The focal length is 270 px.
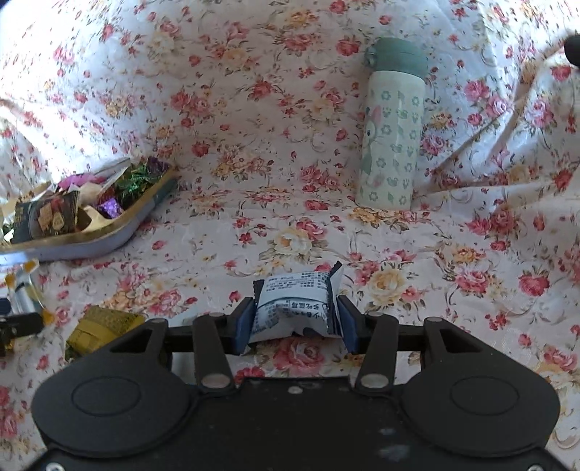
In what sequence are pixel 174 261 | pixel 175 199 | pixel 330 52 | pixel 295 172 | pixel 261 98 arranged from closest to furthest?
pixel 174 261 → pixel 330 52 → pixel 261 98 → pixel 175 199 → pixel 295 172

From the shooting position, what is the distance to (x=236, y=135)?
0.341 meters

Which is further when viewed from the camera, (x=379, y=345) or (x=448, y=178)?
(x=448, y=178)

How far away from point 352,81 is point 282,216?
0.188m

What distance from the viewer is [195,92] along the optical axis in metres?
0.286

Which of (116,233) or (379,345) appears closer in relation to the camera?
(379,345)

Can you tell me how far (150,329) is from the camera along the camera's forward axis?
77 millimetres

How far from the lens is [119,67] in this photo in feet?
0.761

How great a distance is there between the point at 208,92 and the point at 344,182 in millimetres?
209

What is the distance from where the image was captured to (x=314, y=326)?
0.121 metres

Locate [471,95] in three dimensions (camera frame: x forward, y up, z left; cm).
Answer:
(21.4, 15.3, -18.5)

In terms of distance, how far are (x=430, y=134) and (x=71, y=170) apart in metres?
0.561

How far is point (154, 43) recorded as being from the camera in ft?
0.709

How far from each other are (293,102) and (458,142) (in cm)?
20.3

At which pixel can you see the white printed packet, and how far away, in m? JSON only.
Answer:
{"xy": [297, 303], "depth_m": 0.120}

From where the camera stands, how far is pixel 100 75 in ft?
0.775

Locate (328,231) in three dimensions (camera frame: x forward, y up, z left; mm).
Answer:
(231, 6, -26)

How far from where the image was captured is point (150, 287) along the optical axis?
0.190 meters
